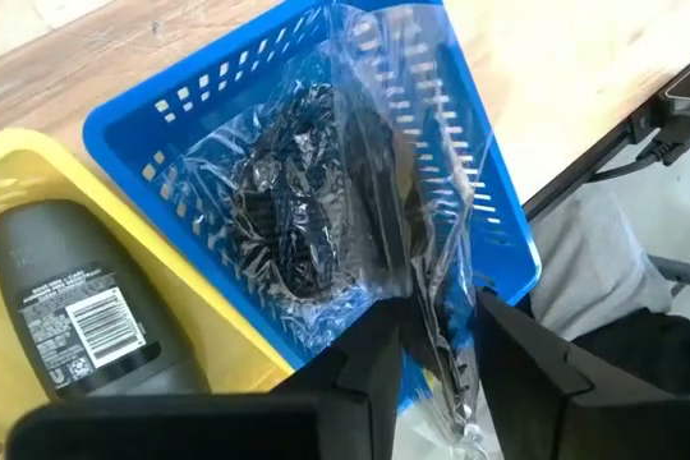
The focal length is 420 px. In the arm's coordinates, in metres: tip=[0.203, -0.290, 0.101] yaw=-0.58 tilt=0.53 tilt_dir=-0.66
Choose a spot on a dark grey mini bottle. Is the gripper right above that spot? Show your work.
Dark grey mini bottle: at (72, 307)
Where the gripper would land: (314, 209)
Offset right in the picture ~ -0.088 m
Offset up in the picture ~ -0.010 m
Picture right, in the arm's axes = (cos(yaw), sin(yaw)) = (cos(-0.58), sin(-0.58)) = (0.836, -0.548)
Picture up, in the arm's axes = (-sin(yaw), cos(yaw)) = (0.548, 0.836)
Move = offset right * picture right + offset up * picture up = -0.088 * (0.836, -0.548) + (-0.010) * (0.548, 0.836) = (-0.079, 0.040) m
New position = tip + move = (0.203, -0.290) + (-0.079, 0.040) = (0.124, -0.250) m
Length of the move = sqrt((-0.079)**2 + 0.040**2) = 0.089 m
Lined up (within 0.02 m)? 0.089 >= 0.02, so no
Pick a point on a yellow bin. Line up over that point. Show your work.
Yellow bin: at (14, 166)
Where the gripper would land: (314, 209)
Offset right in the picture ~ -0.088 m
Offset up in the picture ~ 0.036 m
Picture right, in the arm's axes = (cos(yaw), sin(yaw)) = (cos(-0.58), sin(-0.58)) = (0.836, -0.548)
Picture up, in the arm's axes = (-sin(yaw), cos(yaw)) = (0.548, 0.836)
Move = offset right * picture right + offset up * picture up = -0.088 * (0.836, -0.548) + 0.036 * (0.548, 0.836) = (-0.054, 0.078) m
New position = tip + move = (0.203, -0.290) + (-0.054, 0.078) = (0.149, -0.212) m
Length of the move = sqrt((-0.054)**2 + 0.078**2) = 0.095 m
Lined up before moving (within 0.02 m)? 0.095 >= 0.02, so no
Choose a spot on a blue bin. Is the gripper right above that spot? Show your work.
Blue bin: at (136, 115)
Where the gripper would land: (314, 209)
Offset right in the picture ~ -0.059 m
Offset up in the picture ~ 0.048 m
Picture right, in the arm's axes = (cos(yaw), sin(yaw)) = (cos(-0.58), sin(-0.58)) = (0.836, -0.548)
Picture up, in the arm's axes = (-sin(yaw), cos(yaw)) = (0.548, 0.836)
Move = offset right * picture right + offset up * picture up = -0.059 * (0.836, -0.548) + 0.048 * (0.548, 0.836) = (-0.023, 0.072) m
New position = tip + move = (0.203, -0.290) + (-0.023, 0.072) = (0.180, -0.218) m
Length of the move = sqrt((-0.023)**2 + 0.072**2) = 0.076 m
Lined up (within 0.02 m)? 0.076 >= 0.02, so no
